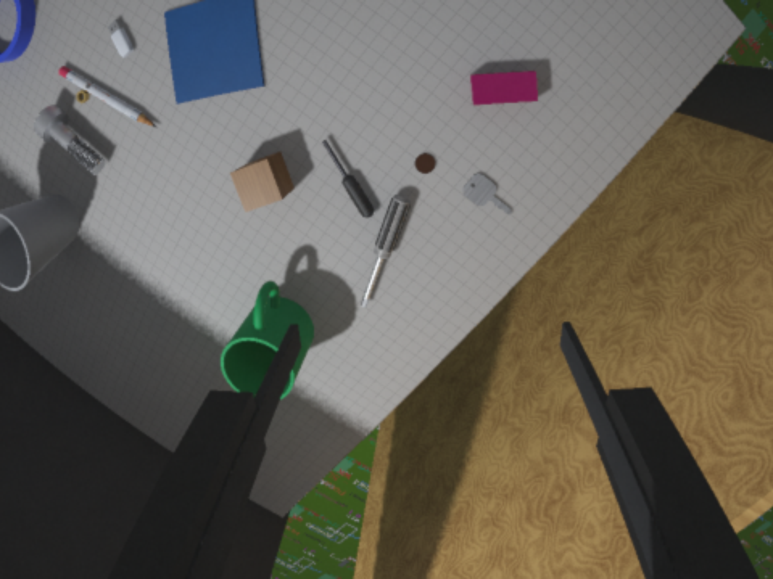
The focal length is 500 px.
fingers-to-block at (263, 182) vertical offset, tool frame: 0.4 cm up.
TCP delta to the block at (504, 87): 6.3 cm to the right, 8.1 cm up, 26.5 cm forward.
the tile at (213, 49) separation from fingertips: 37.3 cm.
gripper advance to level with the screwdriver at (353, 187): 27.8 cm.
fingertip-to-screwdriver at (387, 237) distance: 28.2 cm.
the mug at (255, 356) distance (gripper tips): 38.1 cm.
gripper approach offset of the coin at (425, 163): 28.7 cm.
